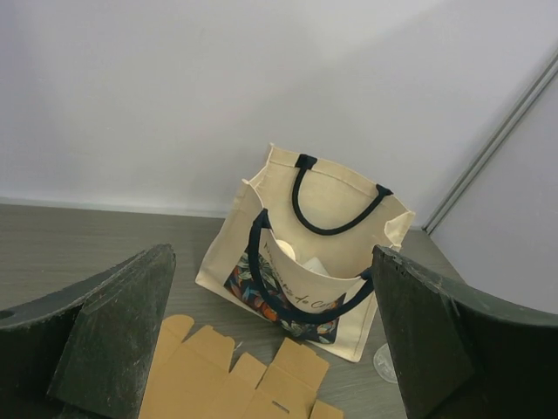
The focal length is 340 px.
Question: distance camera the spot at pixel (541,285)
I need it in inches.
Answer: 31.4 inches.

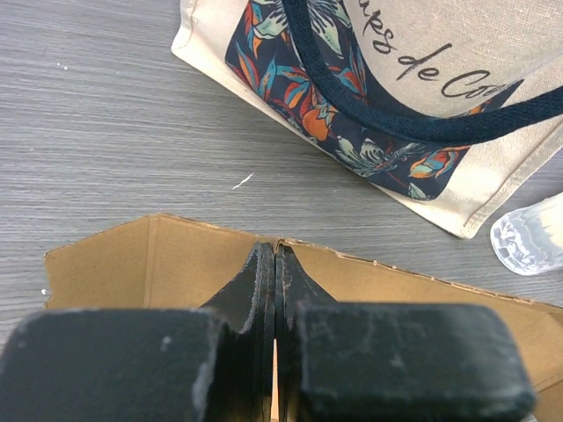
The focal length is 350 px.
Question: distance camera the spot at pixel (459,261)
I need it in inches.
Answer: 12.7 inches.

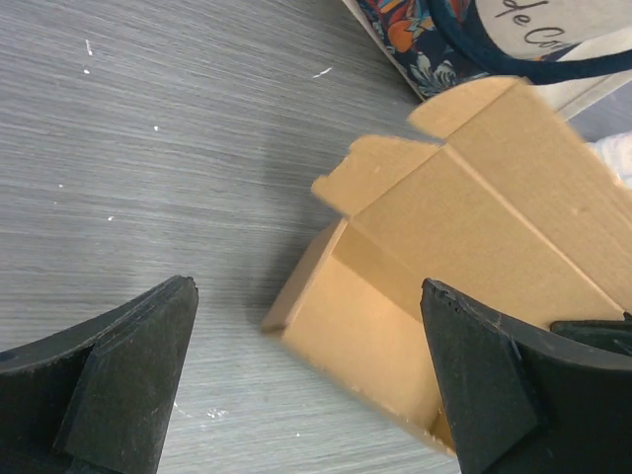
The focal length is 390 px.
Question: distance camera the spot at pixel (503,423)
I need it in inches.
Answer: 3.4 inches.

